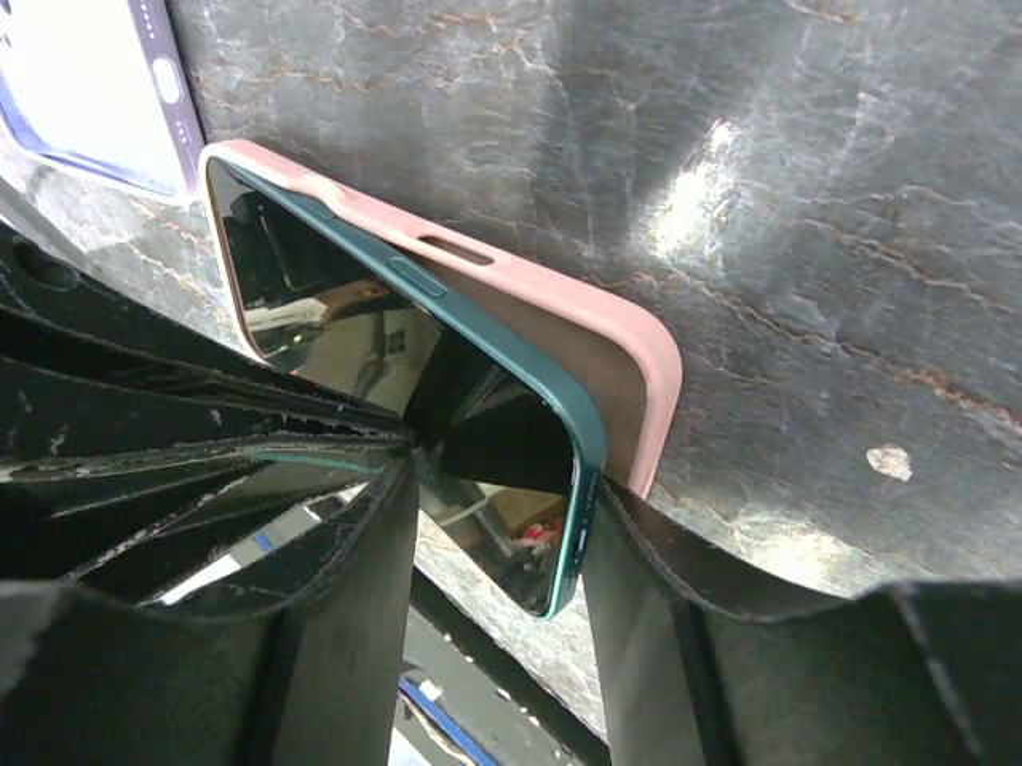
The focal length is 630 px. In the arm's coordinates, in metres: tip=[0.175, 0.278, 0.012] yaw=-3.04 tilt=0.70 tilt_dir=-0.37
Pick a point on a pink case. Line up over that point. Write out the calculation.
Pink case: pixel (505, 283)
Going straight down, the gripper lands at: (499, 471)
Error right in the picture ≈ 0.001 m
Error up in the picture ≈ 0.047 m
Picture right, in the arm's axes = (cos(yaw), sin(yaw)) = (cos(-3.04), sin(-3.04)) = (-0.995, -0.101)
Picture up, in the arm's axes = (-sin(yaw), cos(yaw)) = (0.101, -0.995)
Move = error right · picture right + error up · picture up = 0.001 · (-0.995, -0.101) + 0.047 · (0.101, -0.995) = (0.004, -0.047) m
New position = tip + move = (0.175, 0.278) + (0.004, -0.047) = (0.179, 0.231) m
Length of the move = √(0.004² + (-0.047)²) = 0.047 m
Lined up before the move (within 0.02 m)? 0.047 ≥ 0.02, so no
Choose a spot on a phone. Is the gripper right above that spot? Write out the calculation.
Phone: pixel (473, 390)
Going straight down, the gripper lands at: (499, 471)
Error right in the picture ≈ -0.003 m
Error up in the picture ≈ 0.024 m
Picture right, in the arm's axes = (cos(yaw), sin(yaw)) = (cos(-3.04), sin(-3.04)) = (-0.995, -0.101)
Picture up, in the arm's axes = (-sin(yaw), cos(yaw)) = (0.101, -0.995)
Move = error right · picture right + error up · picture up = -0.003 · (-0.995, -0.101) + 0.024 · (0.101, -0.995) = (0.005, -0.024) m
New position = tip + move = (0.175, 0.278) + (0.005, -0.024) = (0.180, 0.254) m
Length of the move = √(0.005² + (-0.024)²) = 0.025 m
Lined up (within 0.02 m)? 0.025 ≥ 0.02, so no
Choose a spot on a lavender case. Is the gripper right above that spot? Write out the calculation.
Lavender case: pixel (93, 91)
Going straight down, the gripper lands at: (499, 471)
Error right in the picture ≈ -0.189 m
Error up in the picture ≈ 0.068 m
Picture right, in the arm's axes = (cos(yaw), sin(yaw)) = (cos(-3.04), sin(-3.04)) = (-0.995, -0.101)
Picture up, in the arm's axes = (-sin(yaw), cos(yaw)) = (0.101, -0.995)
Move = error right · picture right + error up · picture up = -0.189 · (-0.995, -0.101) + 0.068 · (0.101, -0.995) = (0.195, -0.049) m
New position = tip + move = (0.175, 0.278) + (0.195, -0.049) = (0.370, 0.229) m
Length of the move = √(0.195² + (-0.049)²) = 0.201 m
Lined up (within 0.02 m)? 0.201 ≥ 0.02, so no
